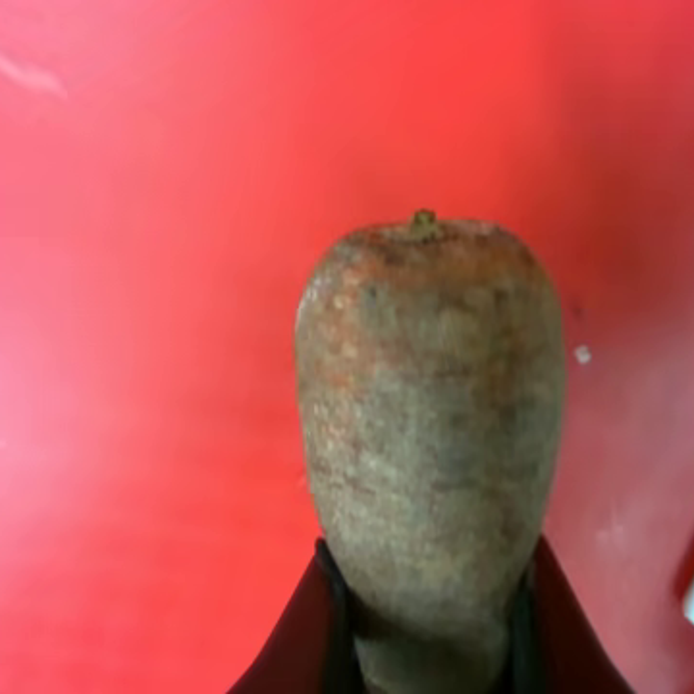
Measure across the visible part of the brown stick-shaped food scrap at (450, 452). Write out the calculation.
Real size ≈ 3.1 cm
Endpoints: (305, 452), (558, 452)
Size in pixels = 558 - 305 = 253 px
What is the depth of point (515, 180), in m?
0.163
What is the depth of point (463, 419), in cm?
6.6
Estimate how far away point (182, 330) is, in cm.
16.6
